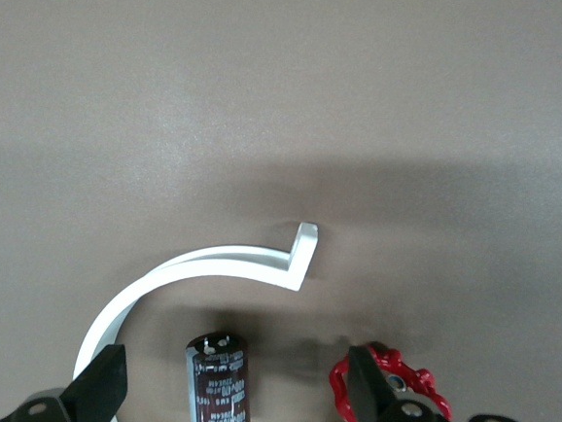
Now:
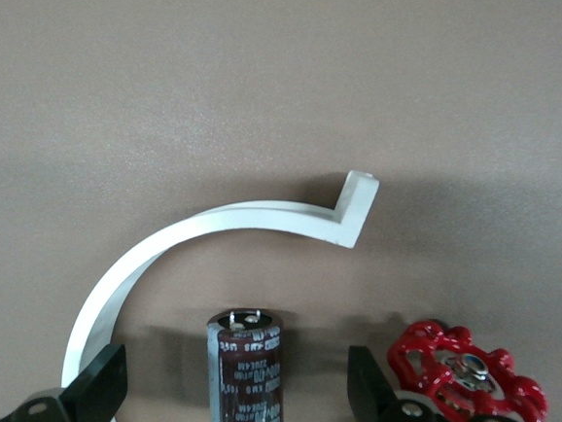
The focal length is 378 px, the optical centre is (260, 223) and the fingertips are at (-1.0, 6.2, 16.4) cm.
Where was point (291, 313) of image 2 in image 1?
[257, 336]
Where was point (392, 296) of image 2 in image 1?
[340, 322]
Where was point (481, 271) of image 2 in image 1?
[414, 302]
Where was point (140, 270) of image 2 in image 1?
[132, 304]
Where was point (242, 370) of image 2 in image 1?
[212, 387]
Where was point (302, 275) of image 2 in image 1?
[265, 305]
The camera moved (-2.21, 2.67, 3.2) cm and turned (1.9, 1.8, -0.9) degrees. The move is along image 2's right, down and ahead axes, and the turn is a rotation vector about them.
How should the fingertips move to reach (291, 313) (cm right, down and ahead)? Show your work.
Same point in image 1: (257, 336)
Lens distortion: small
With the camera's turn undone = (257, 336) rotated by (-1.9, -1.8, 0.9) degrees = (243, 350)
Shift in x = 243 - 291 = -48 px
Pixels from centre = 243 - 260 = -17 px
Depth = (focal length × move right - pixels from centre × move ahead) / shift = (378 × (-2.21) - (-17) × 3.2) / (-48) = (-835.38 - (-54.4)) / (-48) = -780.98 / (-48) = 16.3 cm
Right of the camera = (x - centre x) × depth / focal length = (291 - 260) × 16.3 / 378 = 1.3 cm
Down from the camera = (y - centre y) × depth / focal length = (313 - 223) × 16.3 / 378 = 3.9 cm
From the fingertips = (right, down, depth) - fingertips = (1.3, 3.9, 16.3) - (-1.0, 6.2, 16.4) = (2.3, -2.3, -0.1) cm
Between the fingers? no
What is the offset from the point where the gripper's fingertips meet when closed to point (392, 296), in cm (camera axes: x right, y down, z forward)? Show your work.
Same point in image 1: (340, 322)
Lens distortion: small
With the camera's turn undone = (340, 322) rotated by (-1.9, -1.8, 0.9) degrees = (327, 336)
Shift in x = 327 - 392 = -65 px
Pixels from centre = 327 - 260 = 67 px
Depth = (focal length × move right - pixels from centre × move ahead) / shift = (378 × (-2.21) - 67 × 3.2) / (-65) = (-835.38 - 214.4) / (-65) = -1049.78 / (-65) = 16.2 cm
Right of the camera = (x - centre x) × depth / focal length = (392 - 260) × 16.2 / 378 = 5.7 cm
Down from the camera = (y - centre y) × depth / focal length = (296 - 223) × 16.2 / 378 = 3.1 cm
From the fingertips = (right, down, depth) - fingertips = (5.7, 3.1, 16.2) - (-1.0, 6.2, 16.4) = (6.7, -3.1, -0.2) cm
Between the fingers? no
